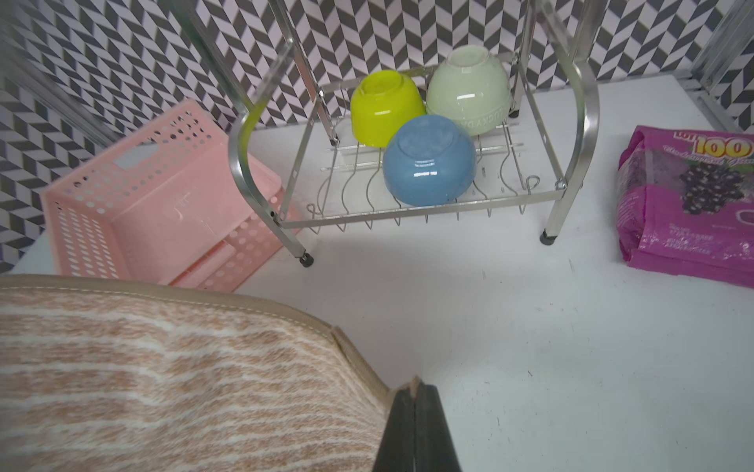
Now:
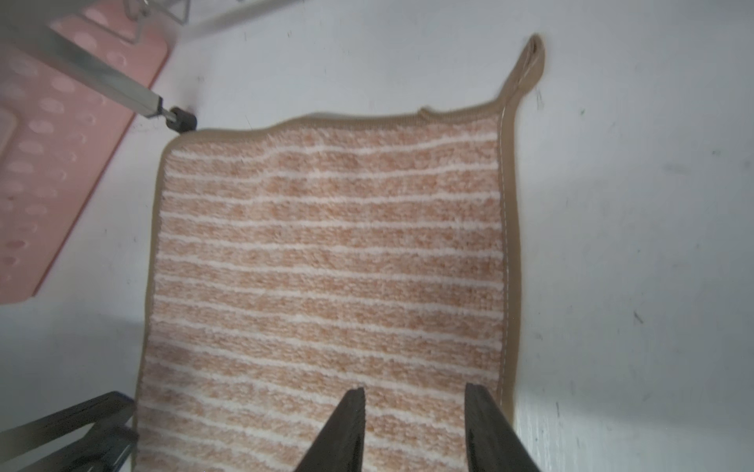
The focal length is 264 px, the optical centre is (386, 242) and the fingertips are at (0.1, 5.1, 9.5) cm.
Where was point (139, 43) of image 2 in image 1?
[287, 219]
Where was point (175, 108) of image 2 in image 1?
[306, 254]
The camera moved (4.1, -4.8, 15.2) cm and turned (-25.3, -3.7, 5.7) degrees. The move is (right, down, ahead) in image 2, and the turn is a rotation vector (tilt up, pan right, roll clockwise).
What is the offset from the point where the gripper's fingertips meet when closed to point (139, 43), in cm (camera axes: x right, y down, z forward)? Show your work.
In image 1: (287, 219)
Lens distortion: small
Without the rotation = (287, 219) rotated by (25.3, 3.7, -5.7) degrees = (286, 102)
Parallax in x = 286 - 139 = 147 px
Pixels from centre = 286 - 386 = -100 px
Depth = (focal length * move right - pixels from centre * move ahead) / parallax = (264 * 4.1 - (-100) * 15.2) / 147 = (1082.4 - (-1520)) / 147 = 2602.4 / 147 = 17.7 cm
Right of the camera ≈ -16.6 cm
Down from the camera ≈ -12.5 cm
From the fingertips = (right, down, depth) - fingertips = (-16.6, -12.5, 17.7) - (0.1, 5.1, 9.5) = (-16.7, -17.6, 8.2) cm
Between the fingers? no
